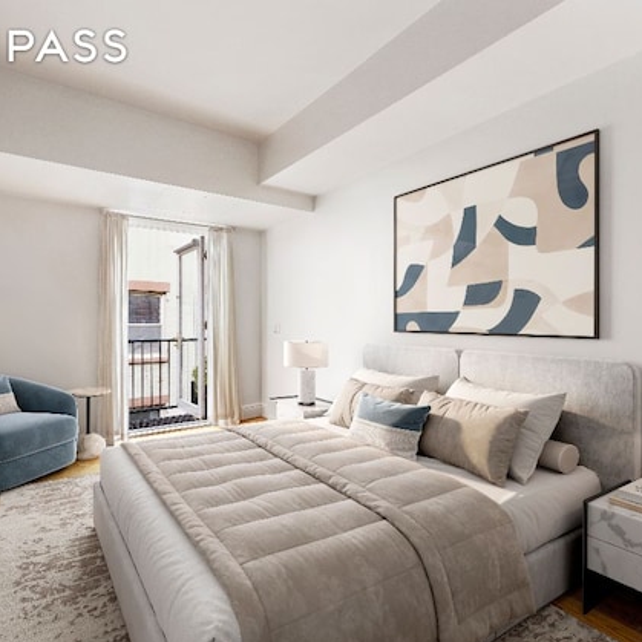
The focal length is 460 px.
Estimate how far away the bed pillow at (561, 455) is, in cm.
241.4
